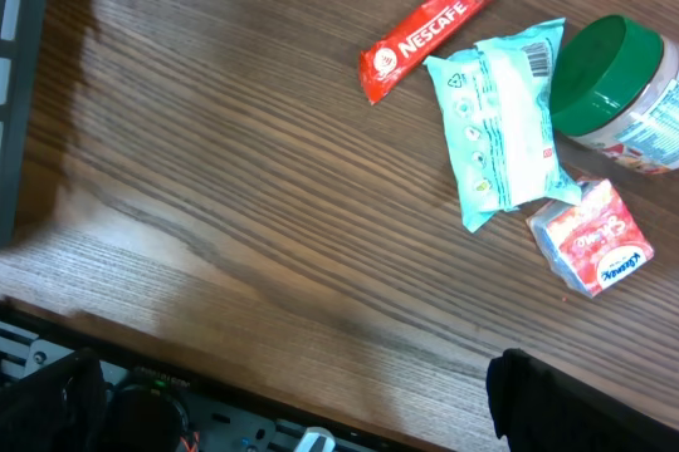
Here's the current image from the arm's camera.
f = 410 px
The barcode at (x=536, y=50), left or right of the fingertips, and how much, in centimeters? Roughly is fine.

It's 14 centimeters right.

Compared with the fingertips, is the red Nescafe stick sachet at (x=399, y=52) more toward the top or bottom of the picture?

The red Nescafe stick sachet at (x=399, y=52) is closer to the top edge than the fingertips.

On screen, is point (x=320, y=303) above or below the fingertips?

In the photo, point (x=320, y=303) is above the fingertips.

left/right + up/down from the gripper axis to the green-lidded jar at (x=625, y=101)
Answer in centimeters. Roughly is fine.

The sideways and vertical offset from the gripper's axis to the green-lidded jar at (x=625, y=101) is 18 centimeters right and 4 centimeters up.

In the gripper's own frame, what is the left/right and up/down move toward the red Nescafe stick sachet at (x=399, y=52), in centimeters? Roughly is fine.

Move the gripper 6 centimeters right and 6 centimeters up.

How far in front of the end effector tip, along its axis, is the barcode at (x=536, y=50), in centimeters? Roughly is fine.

Approximately 20 centimeters.

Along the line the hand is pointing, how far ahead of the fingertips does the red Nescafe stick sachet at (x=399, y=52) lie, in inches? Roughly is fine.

9 inches along the approach axis.

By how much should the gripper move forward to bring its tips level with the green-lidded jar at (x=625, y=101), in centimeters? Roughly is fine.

Close to 16 centimeters.

